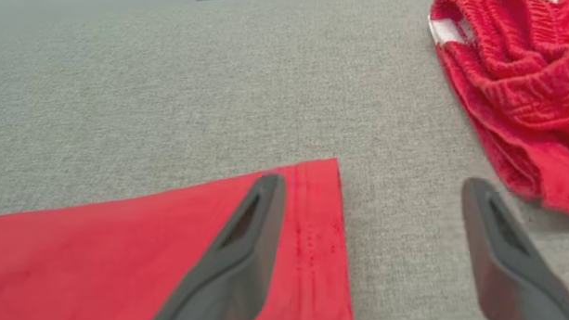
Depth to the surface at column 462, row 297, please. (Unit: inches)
5.9
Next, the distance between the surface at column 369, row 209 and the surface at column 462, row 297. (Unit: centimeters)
5.2
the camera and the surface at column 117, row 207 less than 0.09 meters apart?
no
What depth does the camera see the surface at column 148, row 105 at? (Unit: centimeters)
26.9
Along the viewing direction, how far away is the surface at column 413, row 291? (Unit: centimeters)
15.6
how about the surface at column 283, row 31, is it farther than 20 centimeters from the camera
yes
